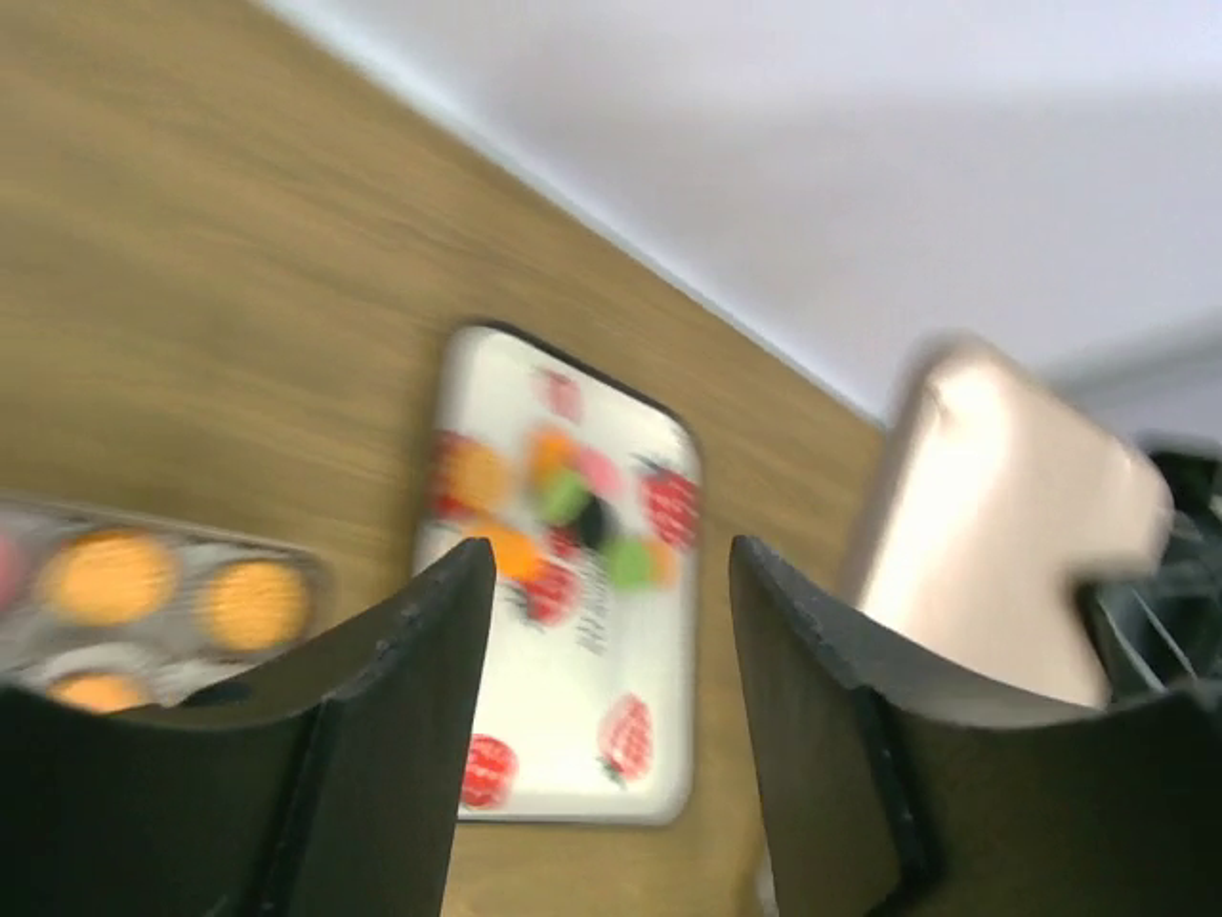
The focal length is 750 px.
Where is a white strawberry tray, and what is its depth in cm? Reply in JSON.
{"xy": [583, 711], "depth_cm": 55.3}
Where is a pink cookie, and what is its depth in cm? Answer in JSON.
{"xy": [604, 478], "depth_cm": 61.6}
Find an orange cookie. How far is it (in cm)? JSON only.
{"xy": [111, 577], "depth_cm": 35.0}
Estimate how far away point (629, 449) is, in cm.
65.9
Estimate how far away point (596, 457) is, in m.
0.616
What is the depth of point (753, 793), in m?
0.671
